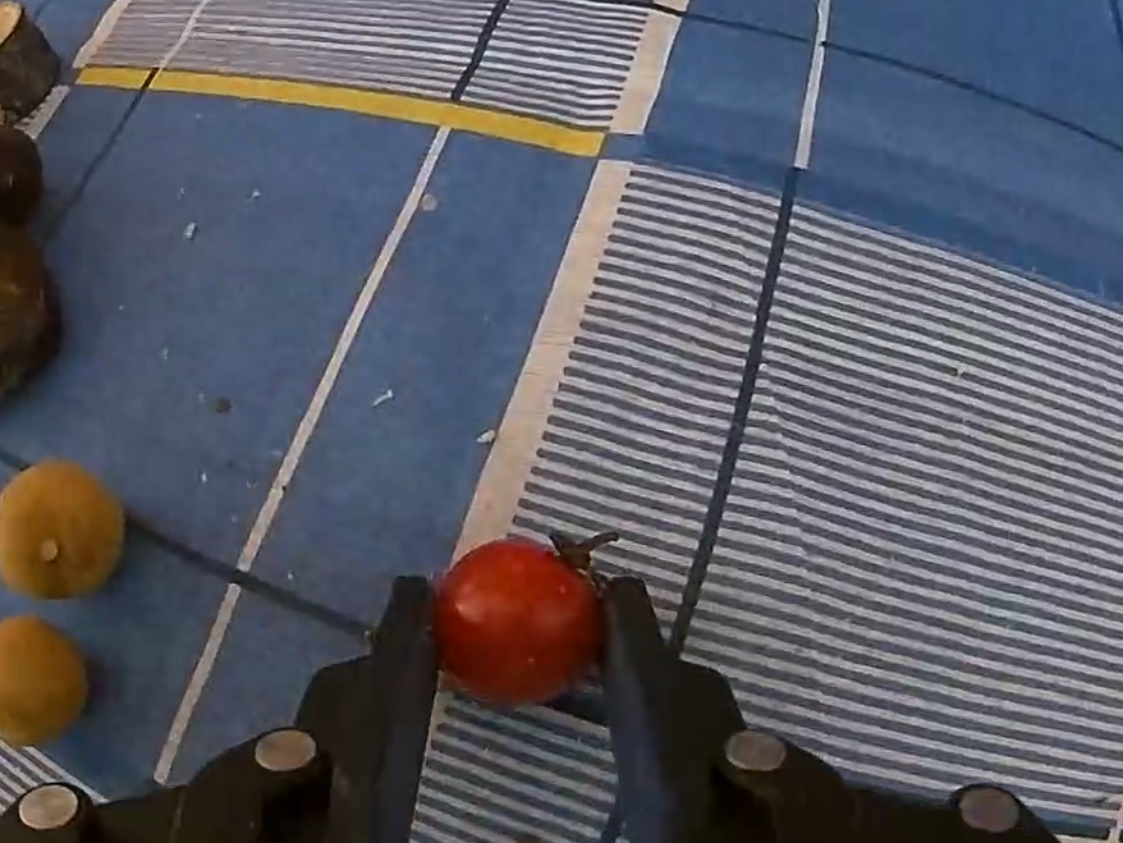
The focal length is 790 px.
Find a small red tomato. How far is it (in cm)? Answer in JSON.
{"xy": [516, 614], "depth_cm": 10.8}
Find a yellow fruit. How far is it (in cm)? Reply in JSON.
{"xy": [54, 534], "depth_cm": 12.3}
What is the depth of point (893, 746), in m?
0.111
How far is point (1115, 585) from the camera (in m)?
0.115
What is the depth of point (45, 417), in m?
0.155
